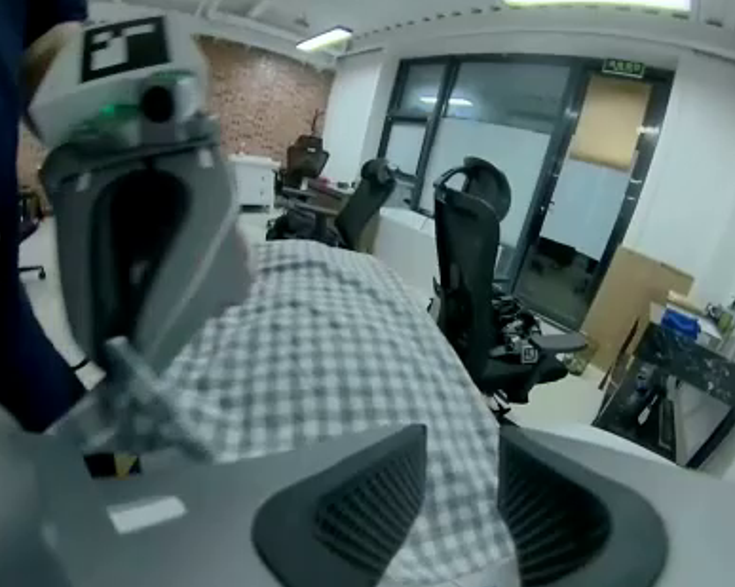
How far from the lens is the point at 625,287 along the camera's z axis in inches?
60.44

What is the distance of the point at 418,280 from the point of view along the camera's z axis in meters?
2.739

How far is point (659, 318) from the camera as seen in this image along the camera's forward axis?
2.225 feet

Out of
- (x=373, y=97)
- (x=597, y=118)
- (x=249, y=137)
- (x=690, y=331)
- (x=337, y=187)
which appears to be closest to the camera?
(x=690, y=331)

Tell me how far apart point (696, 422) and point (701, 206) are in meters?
1.520

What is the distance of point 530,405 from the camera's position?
1.425 metres

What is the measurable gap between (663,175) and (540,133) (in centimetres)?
128.9

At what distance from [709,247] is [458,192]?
1864 mm

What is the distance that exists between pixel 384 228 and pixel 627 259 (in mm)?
2333

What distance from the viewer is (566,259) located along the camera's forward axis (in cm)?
222.4

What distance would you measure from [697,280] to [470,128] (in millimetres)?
2759

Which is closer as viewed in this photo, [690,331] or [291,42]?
[690,331]

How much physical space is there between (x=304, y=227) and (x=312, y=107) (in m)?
3.722

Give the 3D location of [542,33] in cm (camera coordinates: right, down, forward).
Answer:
(136.4, -241.8, 169.4)

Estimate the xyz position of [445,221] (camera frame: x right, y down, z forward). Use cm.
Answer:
(27.9, -27.1, 101.8)

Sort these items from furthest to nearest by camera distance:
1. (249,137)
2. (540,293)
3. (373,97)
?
(249,137), (373,97), (540,293)

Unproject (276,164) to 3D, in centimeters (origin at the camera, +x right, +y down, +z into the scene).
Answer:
(-146.1, -191.6, 430.6)

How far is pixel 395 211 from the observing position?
130.46 inches

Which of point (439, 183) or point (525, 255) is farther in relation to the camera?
point (525, 255)

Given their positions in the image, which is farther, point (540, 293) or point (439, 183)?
point (540, 293)

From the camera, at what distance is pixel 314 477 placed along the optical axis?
7.6cm

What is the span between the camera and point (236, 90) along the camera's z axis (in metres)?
3.738

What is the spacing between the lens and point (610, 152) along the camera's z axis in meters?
1.698
